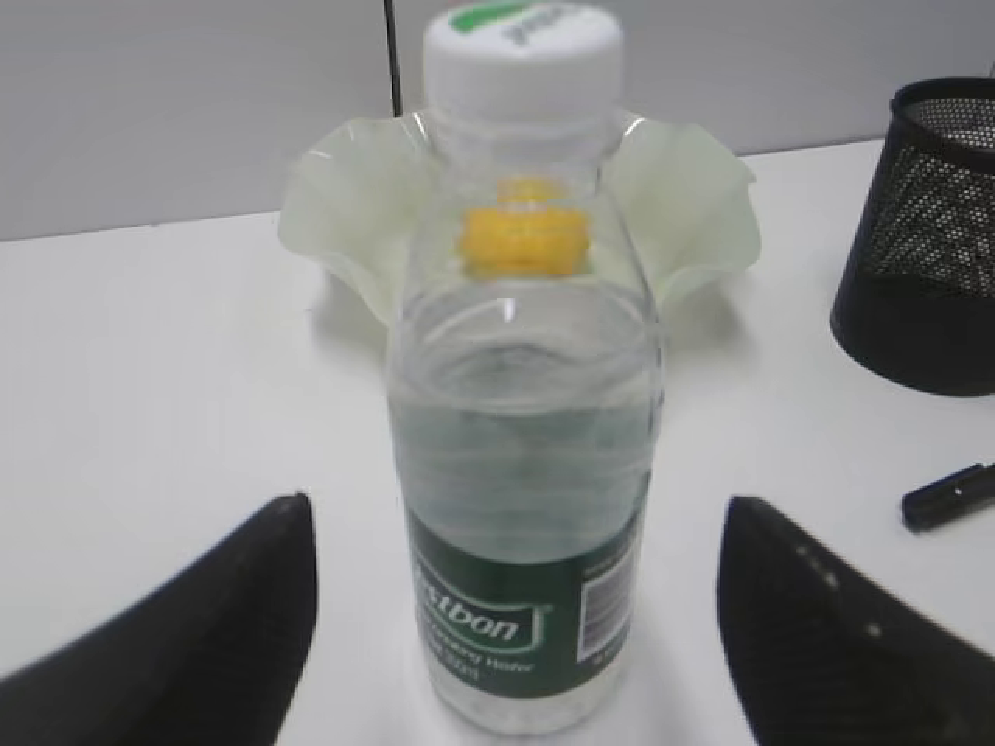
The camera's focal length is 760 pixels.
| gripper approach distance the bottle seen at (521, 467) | 1 inch |
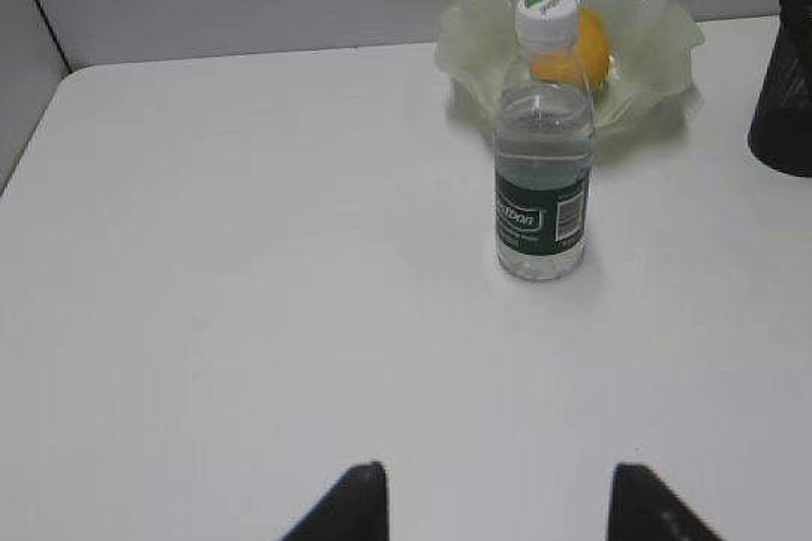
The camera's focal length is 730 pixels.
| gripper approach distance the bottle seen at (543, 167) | 13 inches |
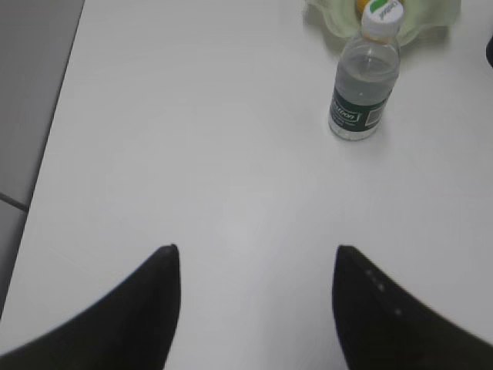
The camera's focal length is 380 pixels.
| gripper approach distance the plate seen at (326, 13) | 17 inches |
